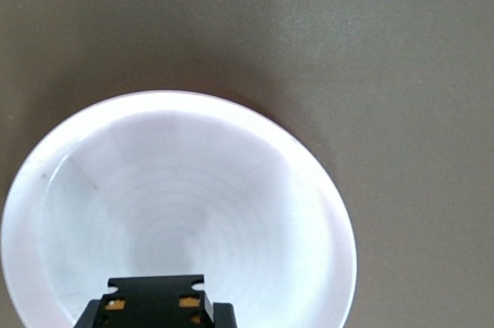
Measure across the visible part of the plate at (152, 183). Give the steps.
Real span: about 17.9 cm
Edge pixels: (6, 204), (355, 248)
Span in the image = sqrt((355 - 6)^2 + (248 - 204)^2) = 352 px
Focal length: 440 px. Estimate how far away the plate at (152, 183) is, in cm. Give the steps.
Distance from the camera = focal length * real span / span in the image = 440 * 17.9 / 352 = 22.4 cm
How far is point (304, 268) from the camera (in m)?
0.229
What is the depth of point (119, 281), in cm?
16.0
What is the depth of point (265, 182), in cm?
21.8
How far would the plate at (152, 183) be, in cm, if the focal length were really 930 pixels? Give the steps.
Distance from the camera = focal length * real span / span in the image = 930 * 17.9 / 352 = 47.3 cm
